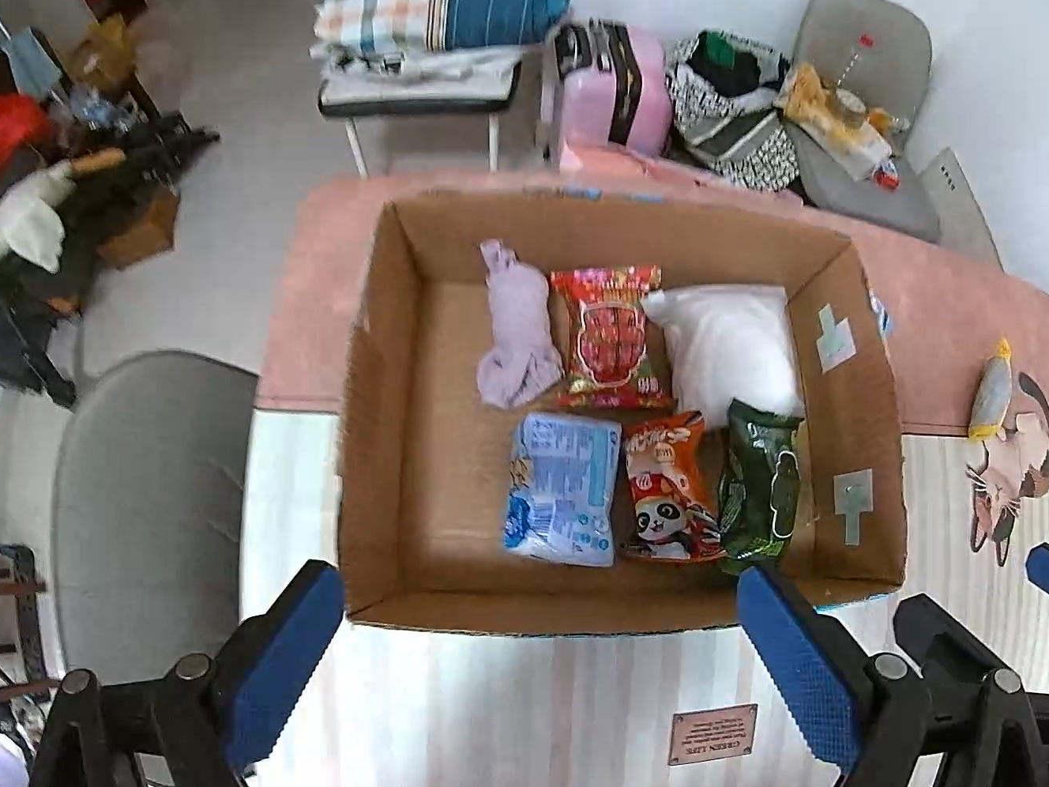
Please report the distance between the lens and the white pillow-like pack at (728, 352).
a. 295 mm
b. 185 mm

a. 295 mm

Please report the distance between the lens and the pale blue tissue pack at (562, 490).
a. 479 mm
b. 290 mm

b. 290 mm

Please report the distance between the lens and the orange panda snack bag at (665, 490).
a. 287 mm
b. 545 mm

a. 287 mm

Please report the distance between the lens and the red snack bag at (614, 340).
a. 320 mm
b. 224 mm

a. 320 mm

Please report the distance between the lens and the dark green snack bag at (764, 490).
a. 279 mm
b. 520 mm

a. 279 mm

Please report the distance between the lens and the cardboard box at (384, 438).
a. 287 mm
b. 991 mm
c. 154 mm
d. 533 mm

a. 287 mm

